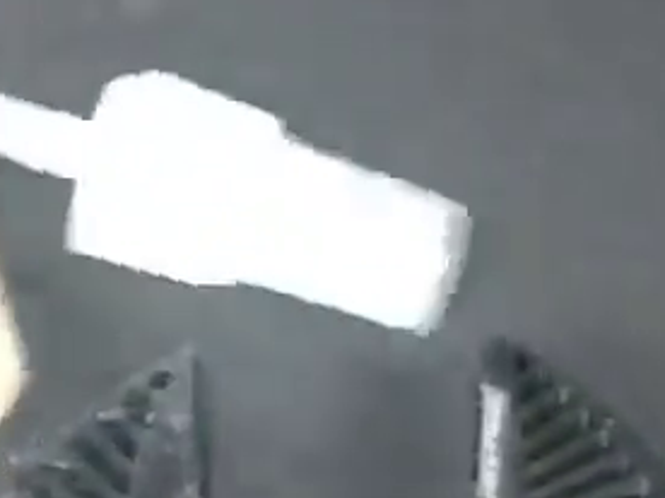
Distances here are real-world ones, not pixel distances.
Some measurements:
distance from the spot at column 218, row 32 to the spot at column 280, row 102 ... 1.2 cm
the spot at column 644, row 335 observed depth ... 15.0 cm
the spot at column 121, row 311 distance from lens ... 15.7 cm
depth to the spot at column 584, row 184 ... 14.1 cm
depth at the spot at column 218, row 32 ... 13.6 cm
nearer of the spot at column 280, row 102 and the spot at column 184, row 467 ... The spot at column 184, row 467
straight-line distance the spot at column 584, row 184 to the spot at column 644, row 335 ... 2.4 cm
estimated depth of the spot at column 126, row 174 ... 14.2 cm
